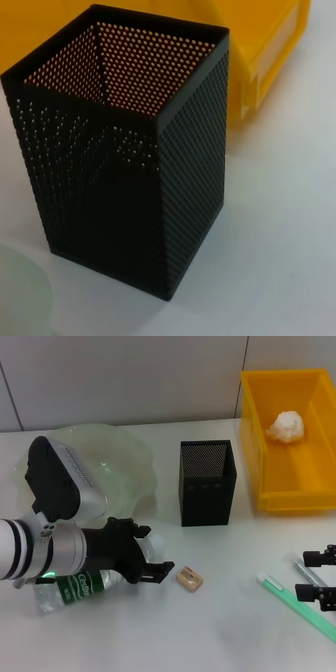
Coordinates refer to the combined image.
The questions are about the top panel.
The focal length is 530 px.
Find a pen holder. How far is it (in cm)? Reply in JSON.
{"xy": [123, 169], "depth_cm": 20.8}
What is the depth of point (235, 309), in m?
0.248
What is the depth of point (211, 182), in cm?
26.5
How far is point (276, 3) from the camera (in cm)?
38.5
